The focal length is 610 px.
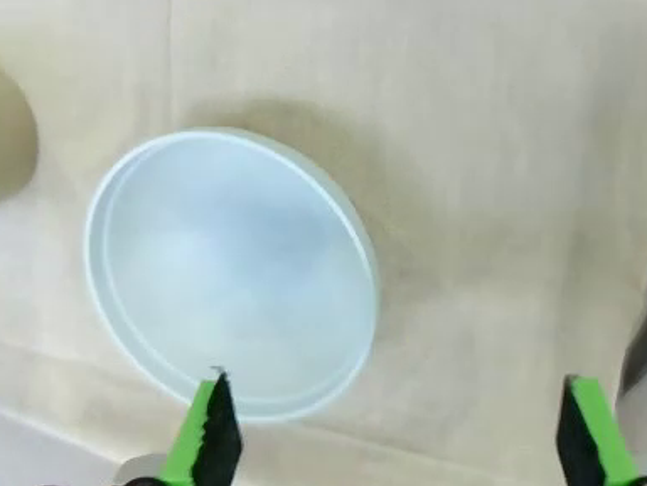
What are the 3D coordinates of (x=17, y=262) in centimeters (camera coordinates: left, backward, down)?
(16.9, -30.9, 1.2)

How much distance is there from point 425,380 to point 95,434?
0.625 ft

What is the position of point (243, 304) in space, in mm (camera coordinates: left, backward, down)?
(34, -258, 26)

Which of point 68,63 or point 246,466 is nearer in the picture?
point 68,63

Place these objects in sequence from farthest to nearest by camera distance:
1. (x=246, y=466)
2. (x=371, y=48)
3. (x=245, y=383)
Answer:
(x=246, y=466)
(x=245, y=383)
(x=371, y=48)

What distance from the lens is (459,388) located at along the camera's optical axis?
0.856 ft

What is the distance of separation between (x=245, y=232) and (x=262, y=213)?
0.44 inches

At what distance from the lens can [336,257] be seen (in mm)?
247

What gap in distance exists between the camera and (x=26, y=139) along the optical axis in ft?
0.889

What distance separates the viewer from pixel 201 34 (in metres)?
0.235

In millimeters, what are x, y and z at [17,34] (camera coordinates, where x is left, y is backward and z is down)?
(149, -258, -97)

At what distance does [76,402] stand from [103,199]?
16.5 cm

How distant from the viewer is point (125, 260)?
237 mm

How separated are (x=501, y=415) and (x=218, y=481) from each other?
170mm

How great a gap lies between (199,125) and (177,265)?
59 mm

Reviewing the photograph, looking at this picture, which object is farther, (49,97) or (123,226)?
(49,97)

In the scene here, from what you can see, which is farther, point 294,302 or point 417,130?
point 294,302

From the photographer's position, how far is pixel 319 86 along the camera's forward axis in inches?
9.05

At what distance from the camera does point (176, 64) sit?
0.798 feet

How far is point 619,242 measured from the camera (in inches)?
8.54

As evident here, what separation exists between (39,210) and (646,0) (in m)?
0.287

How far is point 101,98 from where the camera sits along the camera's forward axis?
25.9 cm

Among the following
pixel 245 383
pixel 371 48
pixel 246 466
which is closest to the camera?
pixel 371 48
